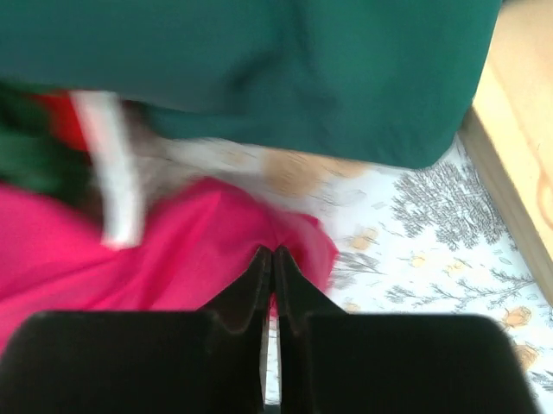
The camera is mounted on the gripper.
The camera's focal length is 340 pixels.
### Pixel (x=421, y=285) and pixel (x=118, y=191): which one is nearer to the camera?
Of pixel (x=421, y=285) and pixel (x=118, y=191), nearest the camera position is pixel (x=118, y=191).

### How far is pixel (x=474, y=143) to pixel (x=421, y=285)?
The 3D distance between pixel (x=474, y=143) and pixel (x=421, y=285) comes to 12.0 centimeters.

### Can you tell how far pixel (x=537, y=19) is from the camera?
The distance between the lens and pixel (x=537, y=19) is 19.9 centimeters.

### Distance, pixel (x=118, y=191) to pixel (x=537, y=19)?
As the crow flies, pixel (x=118, y=191) to pixel (x=537, y=19) is 26.1 centimeters.

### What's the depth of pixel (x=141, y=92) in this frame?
Along the camera's viewing axis, pixel (x=141, y=92) is 12.2 centimeters out.

